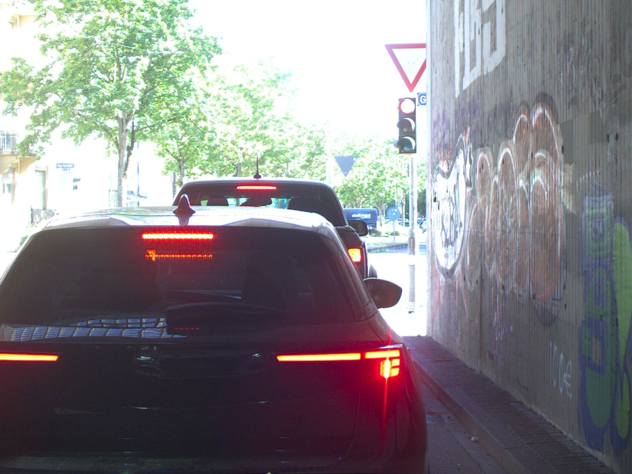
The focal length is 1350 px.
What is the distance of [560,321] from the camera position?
903cm

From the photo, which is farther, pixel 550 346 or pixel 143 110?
pixel 143 110

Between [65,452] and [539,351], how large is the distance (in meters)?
5.91

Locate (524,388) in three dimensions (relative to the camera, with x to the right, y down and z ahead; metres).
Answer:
(1.60, 1.16, 10.44)

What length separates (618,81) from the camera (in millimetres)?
7399

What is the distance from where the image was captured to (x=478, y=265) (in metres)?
12.8

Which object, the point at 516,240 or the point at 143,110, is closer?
the point at 516,240

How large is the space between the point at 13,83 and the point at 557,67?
55.1 metres

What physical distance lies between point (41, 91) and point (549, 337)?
48203 millimetres

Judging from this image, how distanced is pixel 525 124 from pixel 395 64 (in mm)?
9392

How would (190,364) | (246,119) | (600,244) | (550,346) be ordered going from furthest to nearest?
(246,119)
(550,346)
(600,244)
(190,364)

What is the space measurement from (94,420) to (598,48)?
4659mm

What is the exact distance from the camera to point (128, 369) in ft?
14.1

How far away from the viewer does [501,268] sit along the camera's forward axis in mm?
11457

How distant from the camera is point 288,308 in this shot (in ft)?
15.2

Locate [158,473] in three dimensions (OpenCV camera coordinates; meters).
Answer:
(-0.49, 0.73, 4.21)

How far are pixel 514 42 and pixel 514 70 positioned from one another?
0.71ft

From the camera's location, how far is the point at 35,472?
14.2 feet

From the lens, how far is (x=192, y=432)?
438cm

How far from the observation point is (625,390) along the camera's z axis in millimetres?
7330

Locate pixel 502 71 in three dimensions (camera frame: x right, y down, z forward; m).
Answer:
(1.57, -1.38, 11.40)

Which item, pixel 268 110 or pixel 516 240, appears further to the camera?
pixel 268 110

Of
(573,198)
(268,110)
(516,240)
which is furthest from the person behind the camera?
(268,110)
